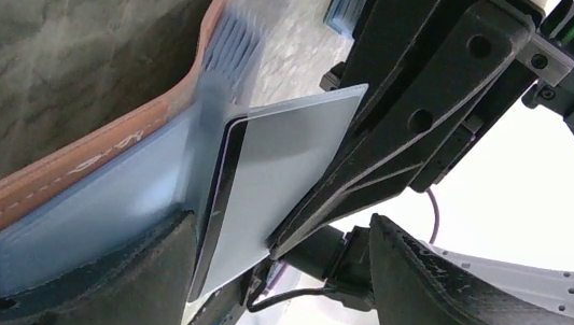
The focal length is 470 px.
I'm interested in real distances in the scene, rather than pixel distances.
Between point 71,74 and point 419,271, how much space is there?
110 mm

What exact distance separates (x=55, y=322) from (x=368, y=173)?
15.1 centimetres

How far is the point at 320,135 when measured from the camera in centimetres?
16.3

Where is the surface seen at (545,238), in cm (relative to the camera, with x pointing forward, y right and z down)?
(71.0, 40.4, 11.9)

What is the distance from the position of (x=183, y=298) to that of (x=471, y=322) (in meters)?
0.09

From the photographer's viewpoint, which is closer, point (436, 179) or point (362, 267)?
point (436, 179)

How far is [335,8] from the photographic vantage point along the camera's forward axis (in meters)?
0.34

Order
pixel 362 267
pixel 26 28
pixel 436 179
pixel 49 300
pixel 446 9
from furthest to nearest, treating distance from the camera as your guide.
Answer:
pixel 362 267 → pixel 436 179 → pixel 446 9 → pixel 26 28 → pixel 49 300

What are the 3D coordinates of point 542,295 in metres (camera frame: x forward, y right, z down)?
(0.396, 0.223, 0.116)

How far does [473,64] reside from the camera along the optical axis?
0.16m

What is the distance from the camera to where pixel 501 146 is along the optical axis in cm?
68.1

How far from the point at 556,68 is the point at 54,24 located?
0.529 ft

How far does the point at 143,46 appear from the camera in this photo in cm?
16.1

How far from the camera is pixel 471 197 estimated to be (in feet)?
2.41

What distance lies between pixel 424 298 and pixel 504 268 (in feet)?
1.30

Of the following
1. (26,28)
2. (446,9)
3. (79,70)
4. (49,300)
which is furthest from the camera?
(446,9)

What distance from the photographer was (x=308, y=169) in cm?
17.4

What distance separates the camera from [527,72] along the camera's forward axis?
0.18 m

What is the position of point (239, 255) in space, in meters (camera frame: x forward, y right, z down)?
(0.181, -0.018, 0.036)

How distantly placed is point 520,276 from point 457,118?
0.985 ft

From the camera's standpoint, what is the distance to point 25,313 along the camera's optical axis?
0.245ft

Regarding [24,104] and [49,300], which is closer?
[49,300]

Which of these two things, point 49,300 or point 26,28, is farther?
point 26,28
